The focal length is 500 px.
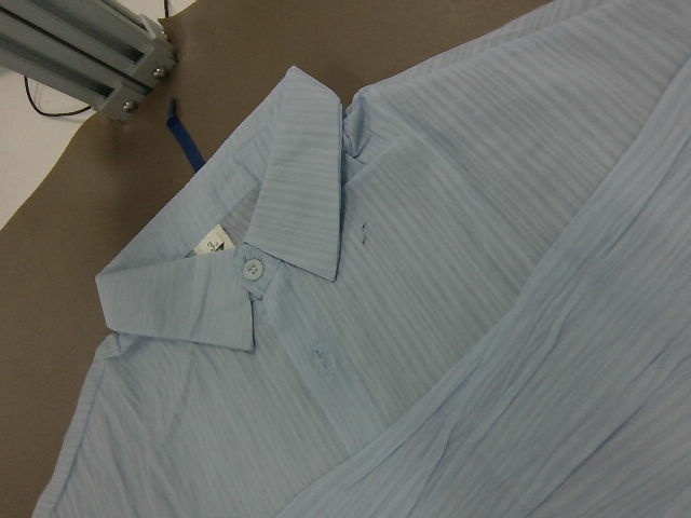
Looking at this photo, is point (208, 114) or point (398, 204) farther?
point (208, 114)

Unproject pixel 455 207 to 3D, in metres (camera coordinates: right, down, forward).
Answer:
(0.054, -0.025, 0.249)

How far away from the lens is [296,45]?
307 millimetres

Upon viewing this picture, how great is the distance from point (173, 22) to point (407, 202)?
21.5cm

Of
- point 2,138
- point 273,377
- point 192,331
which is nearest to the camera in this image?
point 273,377

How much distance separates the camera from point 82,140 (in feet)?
1.242

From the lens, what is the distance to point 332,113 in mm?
272

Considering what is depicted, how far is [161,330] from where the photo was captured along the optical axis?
12.60 inches

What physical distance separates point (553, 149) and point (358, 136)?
0.100 metres

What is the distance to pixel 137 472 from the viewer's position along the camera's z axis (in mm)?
318

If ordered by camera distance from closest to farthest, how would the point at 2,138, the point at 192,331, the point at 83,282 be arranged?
the point at 192,331 → the point at 83,282 → the point at 2,138

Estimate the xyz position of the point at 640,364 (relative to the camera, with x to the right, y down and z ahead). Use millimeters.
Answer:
(121, 44, 206)

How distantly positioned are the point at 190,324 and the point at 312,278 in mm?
89

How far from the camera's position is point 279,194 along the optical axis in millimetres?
294

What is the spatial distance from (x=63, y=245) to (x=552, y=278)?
0.345 m

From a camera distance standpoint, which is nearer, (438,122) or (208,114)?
(438,122)

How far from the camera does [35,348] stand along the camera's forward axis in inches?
14.89

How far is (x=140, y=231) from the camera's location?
342 mm

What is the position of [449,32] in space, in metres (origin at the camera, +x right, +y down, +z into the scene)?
(0.055, -0.119, 0.265)

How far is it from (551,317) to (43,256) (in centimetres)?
36.7

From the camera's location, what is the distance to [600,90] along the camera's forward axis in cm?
22.7

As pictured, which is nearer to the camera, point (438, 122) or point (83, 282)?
point (438, 122)

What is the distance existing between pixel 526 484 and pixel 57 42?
340 mm
